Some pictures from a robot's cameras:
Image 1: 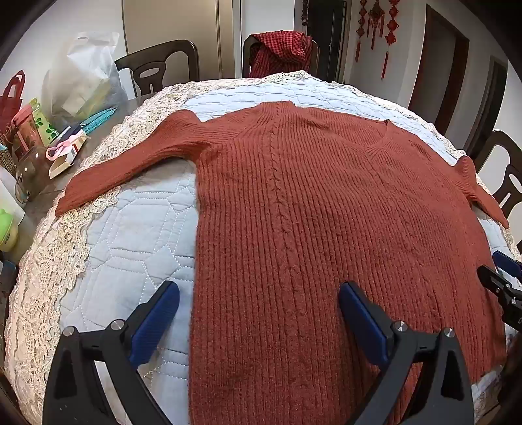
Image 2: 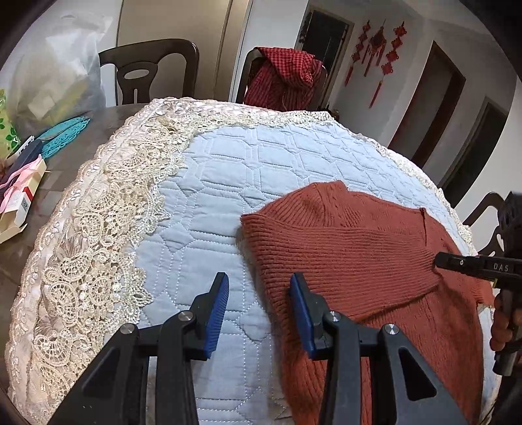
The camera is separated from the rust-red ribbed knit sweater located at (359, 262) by 0.16 m.
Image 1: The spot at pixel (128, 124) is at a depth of 0.30 m.
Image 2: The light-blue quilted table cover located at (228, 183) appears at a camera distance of 0.20 m.
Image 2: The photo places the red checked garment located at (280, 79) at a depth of 0.71 m.
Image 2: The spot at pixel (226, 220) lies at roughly 0.17 m from the camera.
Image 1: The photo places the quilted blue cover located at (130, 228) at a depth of 0.14 m.
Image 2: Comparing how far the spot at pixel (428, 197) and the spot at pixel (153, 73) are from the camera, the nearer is the spot at pixel (428, 197).
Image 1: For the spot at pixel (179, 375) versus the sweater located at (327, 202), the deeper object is the sweater located at (327, 202).
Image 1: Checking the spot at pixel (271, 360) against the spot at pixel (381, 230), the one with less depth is the spot at pixel (271, 360).
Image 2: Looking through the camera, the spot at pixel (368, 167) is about 0.31 m away.
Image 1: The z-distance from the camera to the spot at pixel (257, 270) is 0.11 m.
